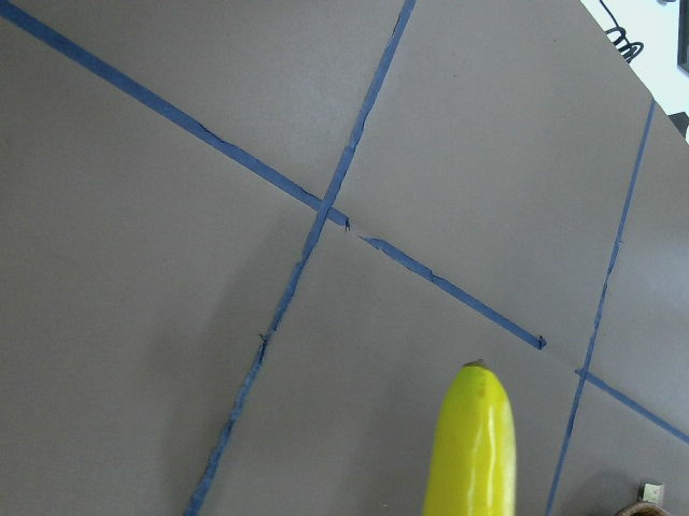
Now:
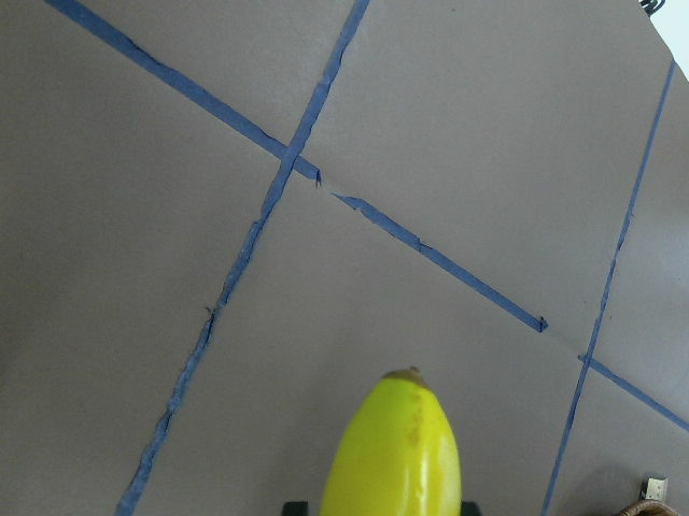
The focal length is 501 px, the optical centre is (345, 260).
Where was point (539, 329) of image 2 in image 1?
[539, 347]
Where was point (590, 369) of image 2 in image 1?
[586, 382]
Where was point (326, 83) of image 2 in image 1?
[352, 146]
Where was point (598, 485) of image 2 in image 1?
[597, 488]
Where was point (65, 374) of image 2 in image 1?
[153, 391]
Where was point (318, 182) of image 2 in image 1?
[347, 227]
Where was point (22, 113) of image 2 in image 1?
[122, 186]
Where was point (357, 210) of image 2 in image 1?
[380, 249]
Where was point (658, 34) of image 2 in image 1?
[639, 81]
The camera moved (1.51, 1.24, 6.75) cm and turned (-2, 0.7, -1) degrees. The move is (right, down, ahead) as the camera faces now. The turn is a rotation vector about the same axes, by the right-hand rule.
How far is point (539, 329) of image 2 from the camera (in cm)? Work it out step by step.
In image 1: (539, 347)
Lens distortion: small
Without the rotation = (539, 347) rotated by (2, -0.7, 1) degrees = (530, 332)
Disparity in x = 530 - 539 = -9 px, too small to triangulate
Depth ≈ 48.2 cm
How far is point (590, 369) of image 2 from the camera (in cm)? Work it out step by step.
In image 1: (586, 382)
Lens distortion: small
Without the rotation = (586, 382) rotated by (2, -0.7, 1) degrees = (575, 367)
Disparity in x = 575 - 590 = -15 px
Pixels from centre = 575 - 345 = 230 px
Depth = (focal length × move right - pixels from centre × move ahead) / disparity = (501 × 1.51 - 230 × 6.75) / (-15) = (756.51 - 1552.5) / (-15) = -795.99 / (-15) = 53.1 cm
